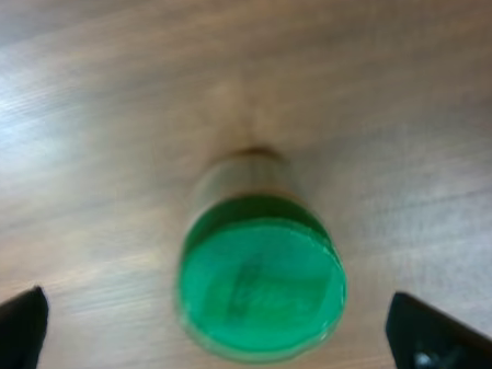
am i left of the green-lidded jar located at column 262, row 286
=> yes
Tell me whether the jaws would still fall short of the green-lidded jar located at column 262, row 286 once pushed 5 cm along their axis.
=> no
